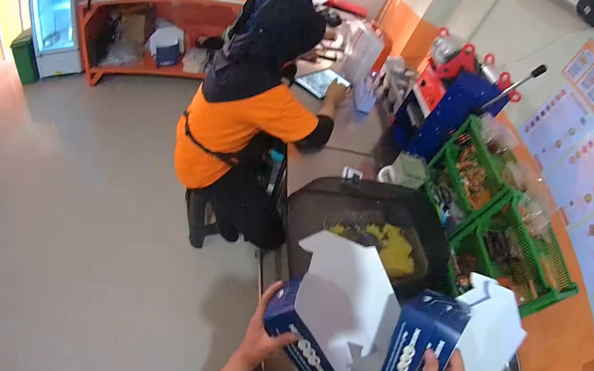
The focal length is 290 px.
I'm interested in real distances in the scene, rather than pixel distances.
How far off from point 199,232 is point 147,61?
1648 millimetres

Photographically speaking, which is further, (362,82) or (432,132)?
(362,82)

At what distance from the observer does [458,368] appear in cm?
30.6

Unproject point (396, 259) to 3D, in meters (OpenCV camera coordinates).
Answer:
(0.261, 0.192, 0.716)

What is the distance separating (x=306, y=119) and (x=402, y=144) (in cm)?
39.1

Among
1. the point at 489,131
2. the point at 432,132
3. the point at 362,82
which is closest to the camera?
the point at 489,131

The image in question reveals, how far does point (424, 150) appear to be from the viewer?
92.8cm

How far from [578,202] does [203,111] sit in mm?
1249

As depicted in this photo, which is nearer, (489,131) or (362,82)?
(489,131)

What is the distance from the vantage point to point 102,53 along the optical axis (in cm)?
184.0

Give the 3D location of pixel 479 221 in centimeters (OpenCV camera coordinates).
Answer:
(49.7, 8.6, 67.8)

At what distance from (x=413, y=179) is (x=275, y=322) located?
0.677m

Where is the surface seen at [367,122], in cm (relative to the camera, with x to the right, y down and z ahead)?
(30.2, -27.7, 121.8)

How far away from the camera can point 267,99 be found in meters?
0.859

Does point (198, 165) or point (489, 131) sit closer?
point (489, 131)

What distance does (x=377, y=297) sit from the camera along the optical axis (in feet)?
1.561

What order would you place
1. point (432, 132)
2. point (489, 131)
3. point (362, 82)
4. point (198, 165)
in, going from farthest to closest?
point (362, 82) > point (198, 165) > point (432, 132) > point (489, 131)

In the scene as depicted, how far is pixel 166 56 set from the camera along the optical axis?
2.002 metres

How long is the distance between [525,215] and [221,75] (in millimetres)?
958

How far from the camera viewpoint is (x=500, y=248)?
0.665 m

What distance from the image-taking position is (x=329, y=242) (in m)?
0.471

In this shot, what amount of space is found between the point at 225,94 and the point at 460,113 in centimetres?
76.7

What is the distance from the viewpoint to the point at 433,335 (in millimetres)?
351
